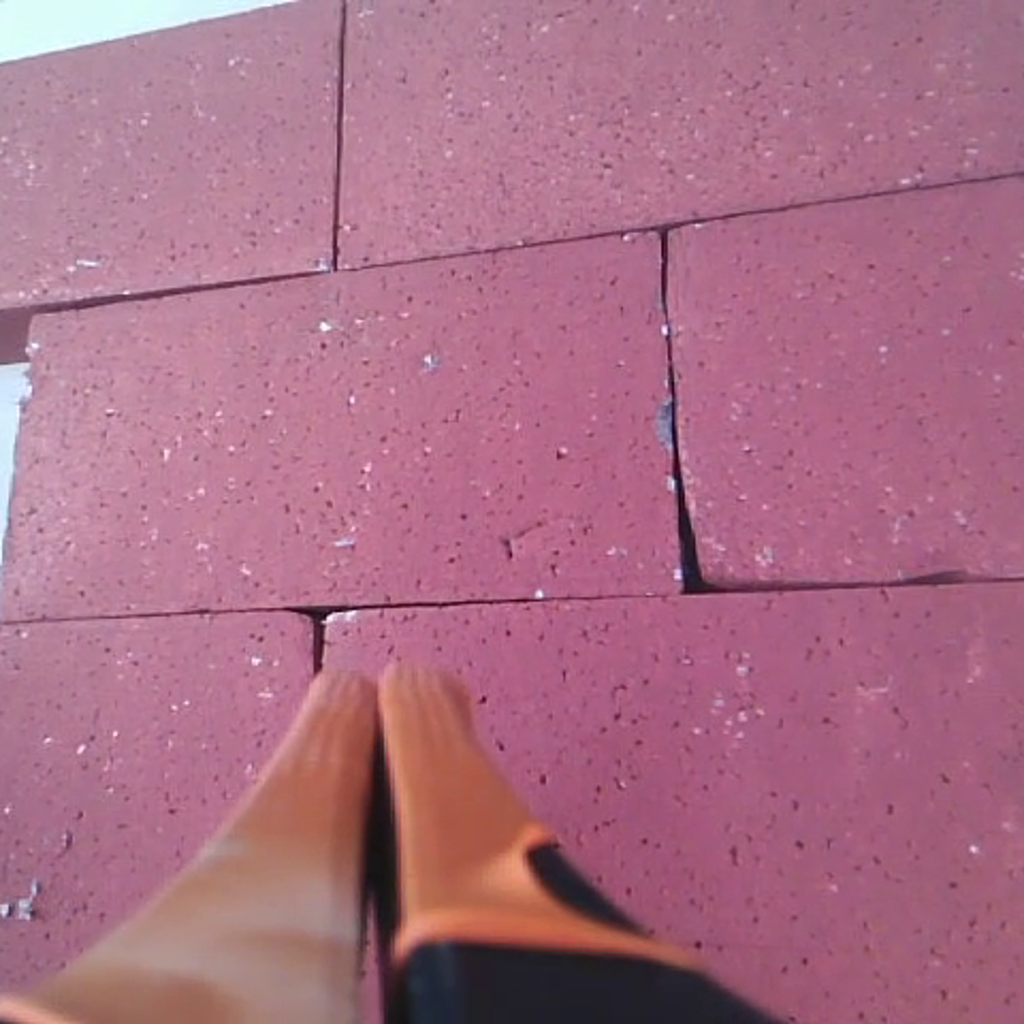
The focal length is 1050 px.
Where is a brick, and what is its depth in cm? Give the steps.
Pixel: (875, 346)
Edges: (870, 201), (882, 578)
Span in the image = √((882 − 870)² + (578 − 201)²) = 377 px
Physical span ≈ 11.5 cm
Depth = focal length × physical span / span in the image = 1050 × 11.5 / 377 = 32.0 cm
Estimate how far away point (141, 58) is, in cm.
42.9
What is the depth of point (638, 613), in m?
0.307
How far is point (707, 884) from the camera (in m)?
0.282
